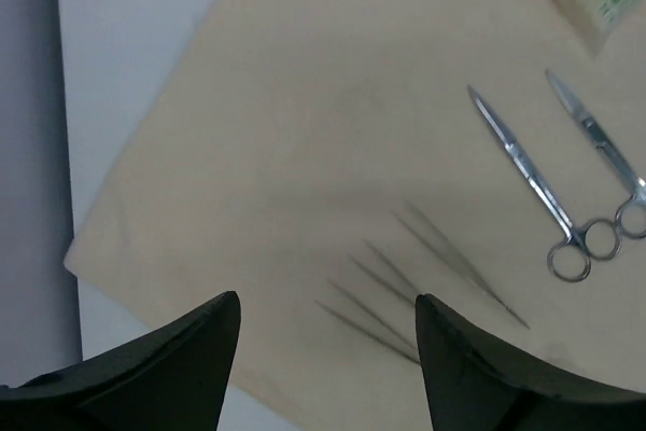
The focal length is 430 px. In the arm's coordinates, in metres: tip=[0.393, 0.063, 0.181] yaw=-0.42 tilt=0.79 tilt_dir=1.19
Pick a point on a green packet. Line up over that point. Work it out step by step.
Green packet: pixel (594, 11)
Where the gripper would land: (346, 253)
Offset right in the image ~ 0.158 m
Offset up in the image ~ 0.159 m
Image right, in the arm's axes = (cos(yaw), sin(yaw)) = (cos(-0.42), sin(-0.42)) = (0.913, -0.408)
Image up, in the arm's axes = (-sin(yaw), cos(yaw)) = (0.408, 0.913)
Move = offset right * image right + offset up * image up = 0.158 * (0.913, -0.408) + 0.159 * (0.408, 0.913) = (0.209, 0.081) m
Target = tip + move = (0.393, 0.063) + (0.209, 0.081) = (0.602, 0.144) m
Distance to move = sqrt(0.209**2 + 0.081**2) = 0.224 m
Lined up to begin with (within 0.02 m)? 0.224 >= 0.02, so no
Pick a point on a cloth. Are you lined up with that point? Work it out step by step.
Cloth: pixel (314, 108)
Where the gripper would land: (346, 253)
Offset right in the image ~ -0.023 m
Offset up in the image ~ 0.103 m
Image right, in the arm's axes = (cos(yaw), sin(yaw)) = (cos(-0.42), sin(-0.42)) = (0.913, -0.408)
Image up, in the arm's axes = (-sin(yaw), cos(yaw)) = (0.408, 0.913)
Move = offset right * image right + offset up * image up = -0.023 * (0.913, -0.408) + 0.103 * (0.408, 0.913) = (0.021, 0.103) m
Target = tip + move = (0.393, 0.063) + (0.021, 0.103) = (0.414, 0.166) m
Distance to move = sqrt(0.021**2 + 0.103**2) = 0.105 m
Lined up (within 0.02 m)? 0.105 >= 0.02, so no
